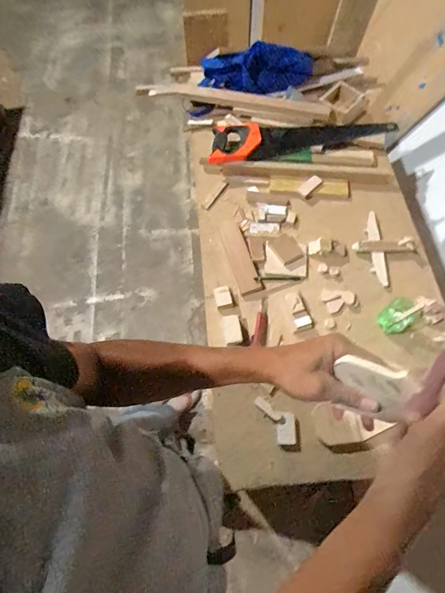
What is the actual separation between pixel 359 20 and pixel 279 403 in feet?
3.682

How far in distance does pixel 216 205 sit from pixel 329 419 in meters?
0.578

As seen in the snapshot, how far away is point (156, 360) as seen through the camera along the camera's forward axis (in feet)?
1.379

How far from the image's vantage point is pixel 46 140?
6.713 feet

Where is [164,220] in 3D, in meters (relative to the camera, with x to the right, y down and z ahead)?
(-0.312, -0.408, 1.898)

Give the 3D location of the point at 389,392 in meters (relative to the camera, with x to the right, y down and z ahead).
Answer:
(0.163, 0.094, 0.345)

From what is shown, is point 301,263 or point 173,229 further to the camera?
point 173,229

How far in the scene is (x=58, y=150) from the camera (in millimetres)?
2048

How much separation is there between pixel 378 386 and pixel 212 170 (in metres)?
0.779

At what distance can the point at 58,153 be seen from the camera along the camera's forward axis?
6.701 ft

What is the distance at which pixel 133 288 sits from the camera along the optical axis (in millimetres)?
1739

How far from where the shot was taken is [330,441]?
66.6 centimetres

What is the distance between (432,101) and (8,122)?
2.196 meters

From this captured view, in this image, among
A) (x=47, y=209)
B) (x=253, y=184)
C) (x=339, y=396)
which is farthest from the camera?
(x=47, y=209)

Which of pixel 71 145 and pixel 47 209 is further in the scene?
pixel 71 145

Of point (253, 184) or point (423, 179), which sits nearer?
point (253, 184)

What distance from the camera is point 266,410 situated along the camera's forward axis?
694 millimetres

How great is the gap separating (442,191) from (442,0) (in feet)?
2.549

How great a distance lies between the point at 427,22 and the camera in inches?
55.63

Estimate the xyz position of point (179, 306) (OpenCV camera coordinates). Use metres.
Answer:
(-0.210, 0.048, 1.729)

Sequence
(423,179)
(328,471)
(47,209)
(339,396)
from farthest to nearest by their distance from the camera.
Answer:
(47,209) > (423,179) > (328,471) > (339,396)

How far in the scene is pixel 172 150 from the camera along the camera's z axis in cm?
197.9
